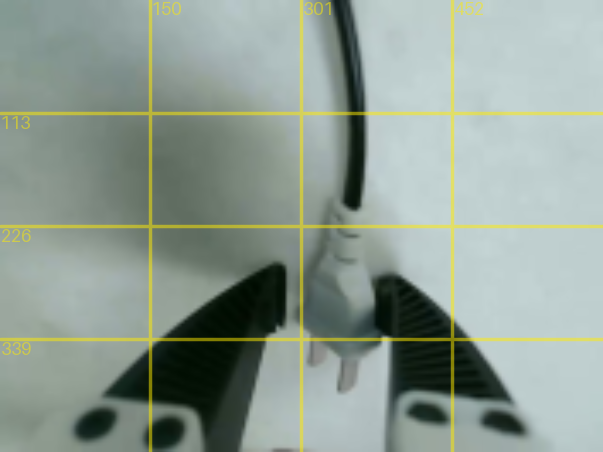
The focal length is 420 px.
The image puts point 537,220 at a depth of 0.116 m.
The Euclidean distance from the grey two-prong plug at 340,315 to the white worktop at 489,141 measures 0.061 m.
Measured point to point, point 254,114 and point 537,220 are 0.081 m apart.
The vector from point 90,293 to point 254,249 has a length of 0.058 m.
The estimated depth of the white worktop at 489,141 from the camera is 0.102 m.
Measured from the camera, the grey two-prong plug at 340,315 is 0.123 m away.
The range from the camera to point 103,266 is 0.132 m.
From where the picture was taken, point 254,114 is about 0.101 m away.
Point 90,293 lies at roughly 0.139 m from the camera.
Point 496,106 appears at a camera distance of 0.096 m.
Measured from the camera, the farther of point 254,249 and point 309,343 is point 309,343.
